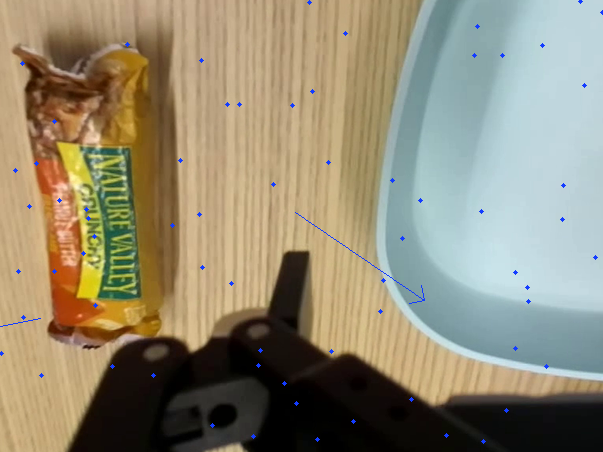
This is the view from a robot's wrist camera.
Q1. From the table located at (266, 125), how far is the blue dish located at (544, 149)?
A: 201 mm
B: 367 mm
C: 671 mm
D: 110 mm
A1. D

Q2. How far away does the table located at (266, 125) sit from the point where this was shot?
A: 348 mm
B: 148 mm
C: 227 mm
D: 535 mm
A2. C

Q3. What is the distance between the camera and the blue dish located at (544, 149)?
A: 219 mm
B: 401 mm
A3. A

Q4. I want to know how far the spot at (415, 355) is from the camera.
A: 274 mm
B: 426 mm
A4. A

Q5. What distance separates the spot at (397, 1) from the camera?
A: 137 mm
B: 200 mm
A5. B

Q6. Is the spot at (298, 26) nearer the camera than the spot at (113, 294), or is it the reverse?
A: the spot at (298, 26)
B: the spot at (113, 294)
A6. A

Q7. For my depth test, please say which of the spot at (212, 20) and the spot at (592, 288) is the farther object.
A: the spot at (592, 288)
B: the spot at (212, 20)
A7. A

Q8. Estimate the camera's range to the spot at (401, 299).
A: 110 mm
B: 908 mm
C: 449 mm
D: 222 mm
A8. D

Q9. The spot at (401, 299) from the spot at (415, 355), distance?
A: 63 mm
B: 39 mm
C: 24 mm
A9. A

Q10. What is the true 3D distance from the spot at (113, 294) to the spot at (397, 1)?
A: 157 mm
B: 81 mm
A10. A

